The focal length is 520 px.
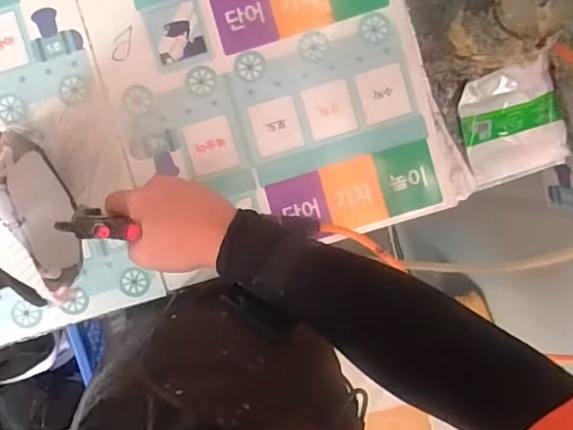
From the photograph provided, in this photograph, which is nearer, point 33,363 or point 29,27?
point 29,27

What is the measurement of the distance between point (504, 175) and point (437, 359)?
27.1 cm

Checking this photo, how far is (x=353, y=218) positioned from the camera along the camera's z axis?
0.705 m

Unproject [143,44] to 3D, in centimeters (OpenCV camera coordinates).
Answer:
(-18.2, -21.7, 63.0)

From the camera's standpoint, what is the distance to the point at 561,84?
73.5cm

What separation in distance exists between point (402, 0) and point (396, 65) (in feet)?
0.261

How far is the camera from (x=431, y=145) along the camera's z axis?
709 millimetres

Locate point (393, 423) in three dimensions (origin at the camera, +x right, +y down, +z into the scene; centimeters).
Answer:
(21.4, 43.7, 117.2)

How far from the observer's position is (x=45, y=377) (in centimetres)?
123.1

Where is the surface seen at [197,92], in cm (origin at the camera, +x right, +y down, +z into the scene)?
(-11.5, -15.7, 64.9)

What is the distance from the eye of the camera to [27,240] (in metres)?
0.613

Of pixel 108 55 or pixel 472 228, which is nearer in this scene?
pixel 108 55

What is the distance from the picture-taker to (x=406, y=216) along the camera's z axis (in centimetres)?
70.1

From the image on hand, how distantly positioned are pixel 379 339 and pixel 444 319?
0.282 feet

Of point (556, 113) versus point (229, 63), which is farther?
point (556, 113)

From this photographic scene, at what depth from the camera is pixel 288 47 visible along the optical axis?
2.191 feet

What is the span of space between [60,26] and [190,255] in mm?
378

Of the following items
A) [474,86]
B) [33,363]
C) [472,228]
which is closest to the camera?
[474,86]

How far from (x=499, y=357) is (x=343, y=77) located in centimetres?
36.4

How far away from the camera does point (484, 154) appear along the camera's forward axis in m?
0.728

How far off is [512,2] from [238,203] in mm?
372

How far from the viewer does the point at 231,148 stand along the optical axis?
0.661 m

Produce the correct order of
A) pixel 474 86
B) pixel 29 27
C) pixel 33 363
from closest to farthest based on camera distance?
1. pixel 29 27
2. pixel 474 86
3. pixel 33 363
